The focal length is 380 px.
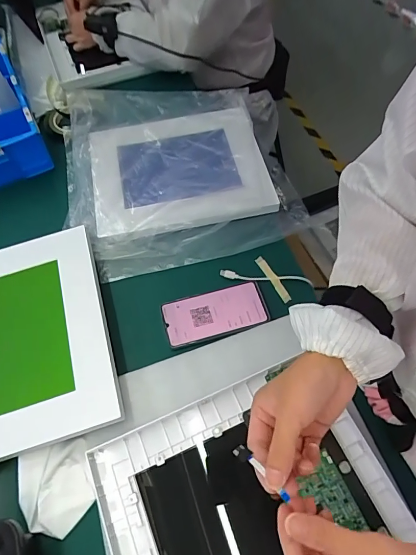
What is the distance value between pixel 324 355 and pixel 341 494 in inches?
8.35

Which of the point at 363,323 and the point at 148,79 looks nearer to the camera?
the point at 363,323

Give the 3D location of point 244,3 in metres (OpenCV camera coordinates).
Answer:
(0.083, -0.616, 0.862)

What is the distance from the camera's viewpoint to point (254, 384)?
48.5 cm

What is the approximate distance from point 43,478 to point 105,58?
2.978 feet

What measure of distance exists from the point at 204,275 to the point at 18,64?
682mm

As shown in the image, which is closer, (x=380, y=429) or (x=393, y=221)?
(x=393, y=221)

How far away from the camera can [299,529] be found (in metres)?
0.272

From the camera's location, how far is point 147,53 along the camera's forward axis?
76.8cm

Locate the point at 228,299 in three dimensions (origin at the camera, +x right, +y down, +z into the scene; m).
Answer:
(0.030, 0.033, 0.564)

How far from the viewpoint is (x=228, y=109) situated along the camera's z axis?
2.439ft

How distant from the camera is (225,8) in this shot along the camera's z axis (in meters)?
0.820

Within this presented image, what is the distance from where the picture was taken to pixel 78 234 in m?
0.587

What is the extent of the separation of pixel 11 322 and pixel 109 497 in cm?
32.8

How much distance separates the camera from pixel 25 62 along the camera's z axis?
0.840 meters

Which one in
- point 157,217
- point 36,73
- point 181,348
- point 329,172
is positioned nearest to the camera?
point 181,348

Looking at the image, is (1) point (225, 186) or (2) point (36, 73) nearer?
(1) point (225, 186)

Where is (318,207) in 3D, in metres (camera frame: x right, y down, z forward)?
(0.390, -0.247, 1.352)

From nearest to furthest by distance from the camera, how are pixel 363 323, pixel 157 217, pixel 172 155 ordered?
pixel 363 323, pixel 157 217, pixel 172 155

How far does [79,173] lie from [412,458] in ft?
2.040

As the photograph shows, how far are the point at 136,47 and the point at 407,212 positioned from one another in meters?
0.666

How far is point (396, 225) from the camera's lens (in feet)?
1.114

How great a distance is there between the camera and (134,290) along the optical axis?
58.9 cm
